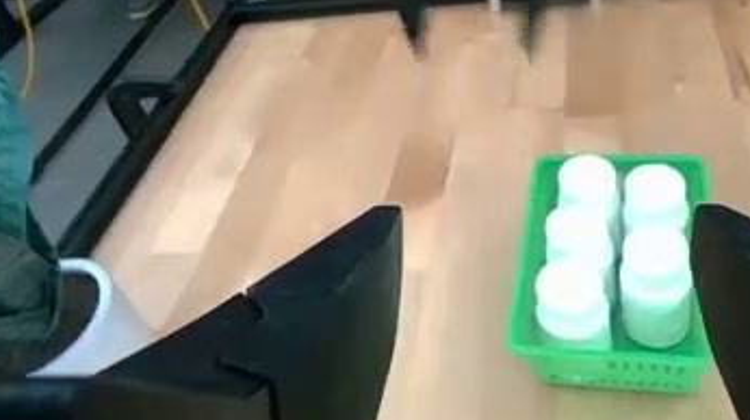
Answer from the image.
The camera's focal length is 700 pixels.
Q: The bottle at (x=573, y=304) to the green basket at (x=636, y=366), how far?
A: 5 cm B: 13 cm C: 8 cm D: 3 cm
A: A
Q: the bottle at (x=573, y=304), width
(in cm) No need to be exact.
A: 4 cm
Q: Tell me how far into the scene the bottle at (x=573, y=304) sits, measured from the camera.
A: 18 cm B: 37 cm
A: B
